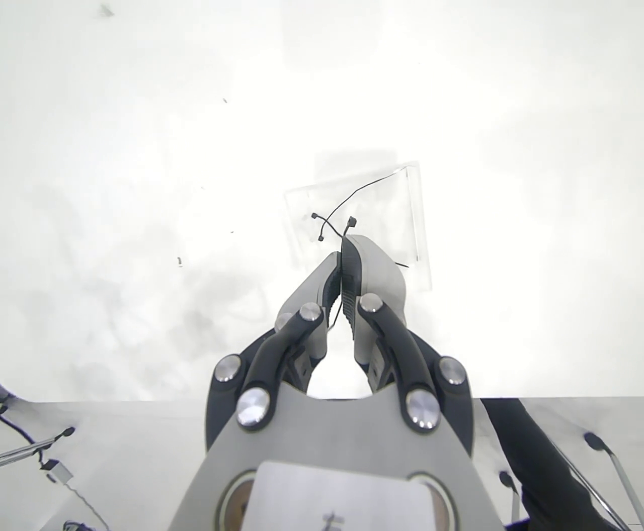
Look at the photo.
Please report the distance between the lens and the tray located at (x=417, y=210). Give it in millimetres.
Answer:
186 millimetres
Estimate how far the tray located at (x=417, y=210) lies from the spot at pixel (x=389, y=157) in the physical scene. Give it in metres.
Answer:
0.049 metres
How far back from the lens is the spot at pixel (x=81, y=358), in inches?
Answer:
13.0 inches
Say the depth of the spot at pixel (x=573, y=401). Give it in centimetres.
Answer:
100.7 centimetres
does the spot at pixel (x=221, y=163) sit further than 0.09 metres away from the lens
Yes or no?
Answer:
yes
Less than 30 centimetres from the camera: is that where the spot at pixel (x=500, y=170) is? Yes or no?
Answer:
yes
